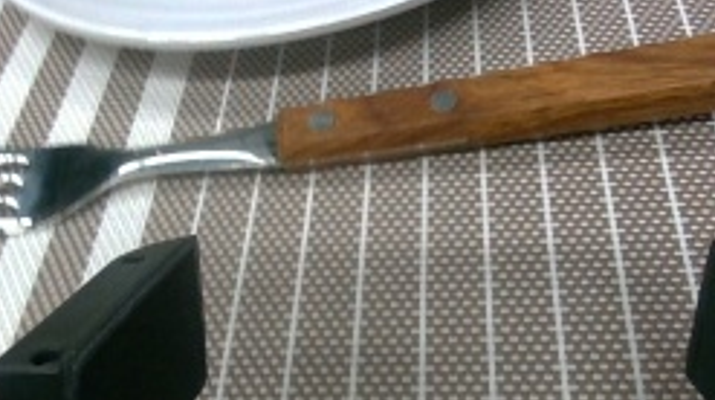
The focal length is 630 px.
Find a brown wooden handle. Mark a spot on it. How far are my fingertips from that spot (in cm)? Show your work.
Where the fingertips would meet: pixel (433, 282), depth ~ 11.2 cm
Brown wooden handle: pixel (664, 79), depth ~ 12.9 cm
Ahead = object depth - fingertip depth = 12.9 - 11.2 = 1.7 cm
Right of the fingertips ~ 4.9 cm
Down from the fingertips ~ -4.1 cm
Total distance = sqrt(ahead**2 + right**2 + down**2) = sqrt(1.7**2 + 4.9**2 + (-4.1)**2) = 6.6 cm
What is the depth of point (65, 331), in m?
0.068
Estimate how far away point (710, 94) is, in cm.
12.9
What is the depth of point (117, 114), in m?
0.162
